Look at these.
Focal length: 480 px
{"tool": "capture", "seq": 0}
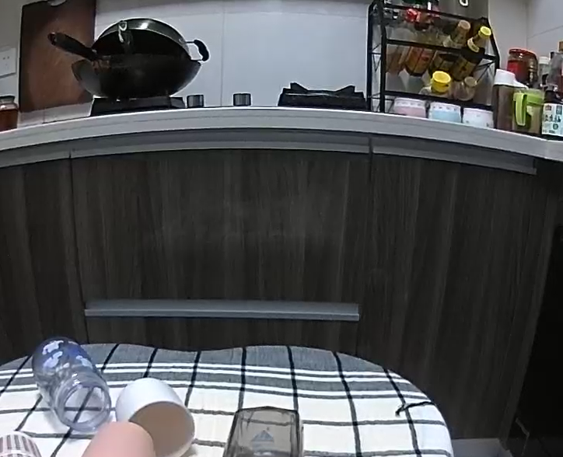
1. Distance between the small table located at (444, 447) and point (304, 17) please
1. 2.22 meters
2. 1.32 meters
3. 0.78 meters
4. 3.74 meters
2.
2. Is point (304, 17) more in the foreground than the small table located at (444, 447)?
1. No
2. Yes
1.
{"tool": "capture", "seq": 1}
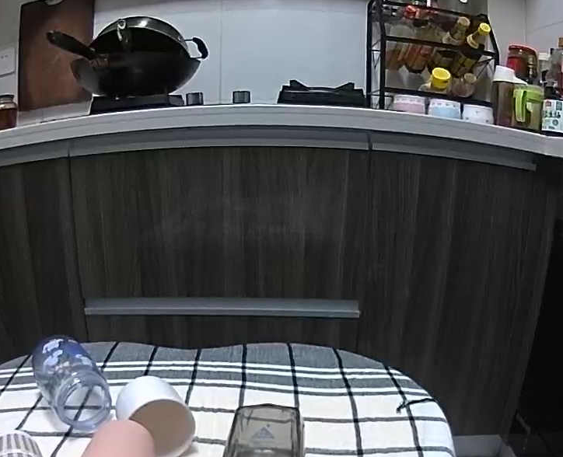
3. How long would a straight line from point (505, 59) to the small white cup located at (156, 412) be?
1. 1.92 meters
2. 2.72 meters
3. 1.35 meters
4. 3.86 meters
3.
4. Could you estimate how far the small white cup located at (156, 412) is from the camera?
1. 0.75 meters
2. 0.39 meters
2.
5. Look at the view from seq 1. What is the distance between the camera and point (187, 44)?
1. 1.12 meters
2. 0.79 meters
1.
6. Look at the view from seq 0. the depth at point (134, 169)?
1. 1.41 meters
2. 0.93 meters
2.
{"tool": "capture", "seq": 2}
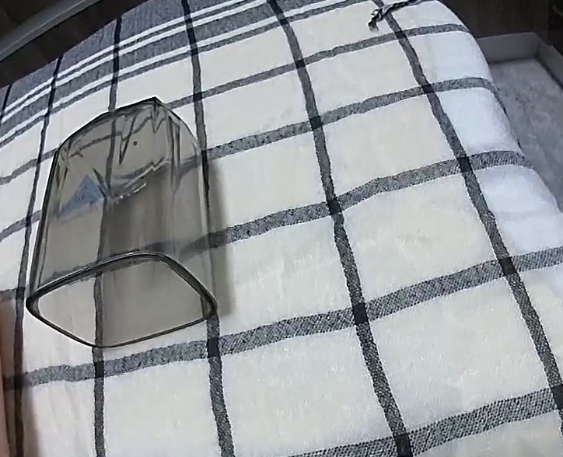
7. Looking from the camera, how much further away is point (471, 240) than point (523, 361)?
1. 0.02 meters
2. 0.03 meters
2.
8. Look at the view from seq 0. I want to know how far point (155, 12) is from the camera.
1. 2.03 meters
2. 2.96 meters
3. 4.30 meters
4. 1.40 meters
4.
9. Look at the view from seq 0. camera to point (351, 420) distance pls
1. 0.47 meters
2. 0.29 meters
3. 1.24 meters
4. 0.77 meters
1.
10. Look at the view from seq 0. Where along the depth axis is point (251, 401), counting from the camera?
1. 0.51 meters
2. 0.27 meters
1.
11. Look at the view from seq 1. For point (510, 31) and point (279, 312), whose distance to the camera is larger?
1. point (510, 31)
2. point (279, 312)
1.
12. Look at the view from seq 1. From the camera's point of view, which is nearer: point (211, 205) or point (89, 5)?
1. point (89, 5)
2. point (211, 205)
2.
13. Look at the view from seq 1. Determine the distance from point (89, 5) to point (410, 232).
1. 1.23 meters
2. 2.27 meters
1.
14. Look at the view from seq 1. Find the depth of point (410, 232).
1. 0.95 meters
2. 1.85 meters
1.
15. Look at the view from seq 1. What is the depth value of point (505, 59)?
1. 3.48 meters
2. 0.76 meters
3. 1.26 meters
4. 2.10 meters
3.
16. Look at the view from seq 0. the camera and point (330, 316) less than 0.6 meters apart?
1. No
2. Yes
1.
